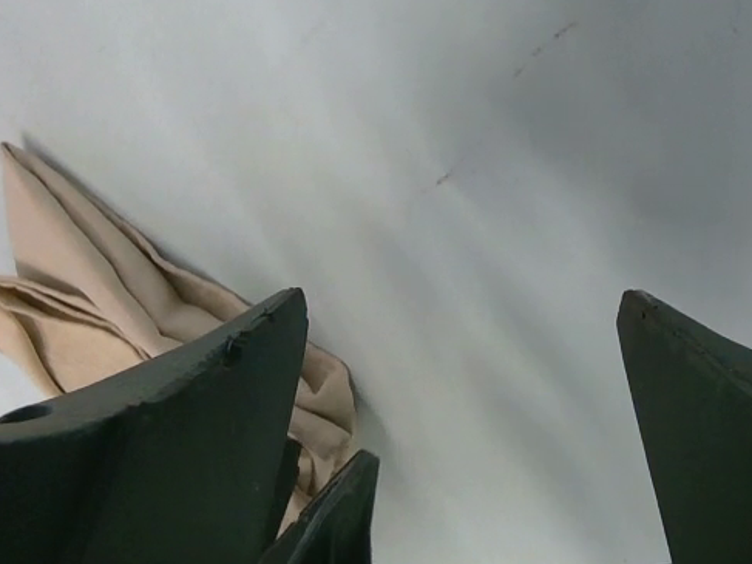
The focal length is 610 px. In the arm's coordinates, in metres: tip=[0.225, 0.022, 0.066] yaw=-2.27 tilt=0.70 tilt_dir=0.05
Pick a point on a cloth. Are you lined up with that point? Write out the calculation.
Cloth: at (94, 303)
Going straight down, the gripper lands at: (545, 227)
Error right in the picture ≈ -0.245 m
Error up in the picture ≈ -0.083 m
Picture right, in the arm's axes = (cos(yaw), sin(yaw)) = (cos(-2.27), sin(-2.27)) = (-0.644, -0.765)
Picture up, in the arm's axes = (-sin(yaw), cos(yaw)) = (0.765, -0.644)
Move = error right × picture right + error up × picture up = -0.245 × (-0.644, -0.765) + (-0.083) × (0.765, -0.644) = (0.094, 0.241) m
Target = tip + move = (0.225, 0.022) + (0.094, 0.241) = (0.319, 0.263) m
Length of the move = √(0.094² + 0.241²) = 0.259 m
Lined up (within 0.02 m)? 0.259 ≥ 0.02, so no
